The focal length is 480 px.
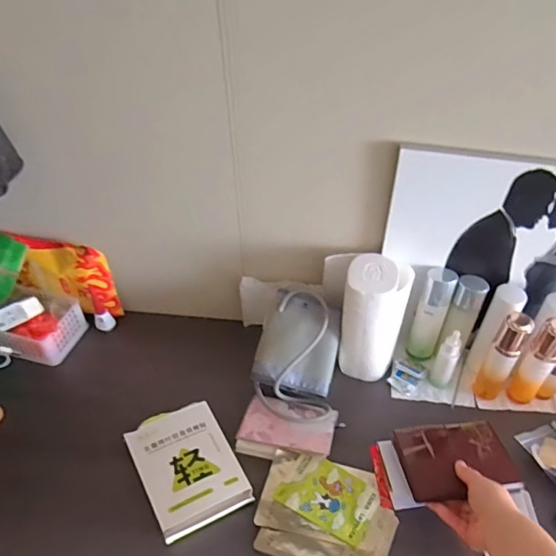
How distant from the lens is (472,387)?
2.451ft

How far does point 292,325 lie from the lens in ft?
2.424

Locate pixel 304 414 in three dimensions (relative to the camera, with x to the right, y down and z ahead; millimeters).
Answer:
(42, 205, 693)

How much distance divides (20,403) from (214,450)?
0.312 m

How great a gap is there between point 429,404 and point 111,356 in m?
0.525

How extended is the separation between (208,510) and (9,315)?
42.5 cm

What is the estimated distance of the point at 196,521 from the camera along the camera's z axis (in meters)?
0.585

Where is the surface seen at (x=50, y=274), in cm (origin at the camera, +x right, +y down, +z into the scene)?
(-34.5, 0.9, 83.5)

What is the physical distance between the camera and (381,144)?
2.080ft

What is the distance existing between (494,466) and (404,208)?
370 millimetres

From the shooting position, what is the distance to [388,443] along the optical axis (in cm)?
64.2

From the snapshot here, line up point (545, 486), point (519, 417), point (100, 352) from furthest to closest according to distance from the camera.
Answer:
point (100, 352), point (519, 417), point (545, 486)

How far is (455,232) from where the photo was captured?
68.6 cm

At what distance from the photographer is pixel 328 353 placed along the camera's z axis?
72.7 cm

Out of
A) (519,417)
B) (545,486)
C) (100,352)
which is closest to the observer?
(545,486)

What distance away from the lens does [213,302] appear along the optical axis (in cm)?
86.8

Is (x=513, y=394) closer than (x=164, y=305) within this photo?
Yes

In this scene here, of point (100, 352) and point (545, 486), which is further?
point (100, 352)

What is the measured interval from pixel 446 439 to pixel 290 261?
0.356 meters

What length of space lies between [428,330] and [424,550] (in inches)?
13.40

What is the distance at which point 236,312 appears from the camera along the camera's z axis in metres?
0.868

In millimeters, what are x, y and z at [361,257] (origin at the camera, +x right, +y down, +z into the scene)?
(127, -23, 714)
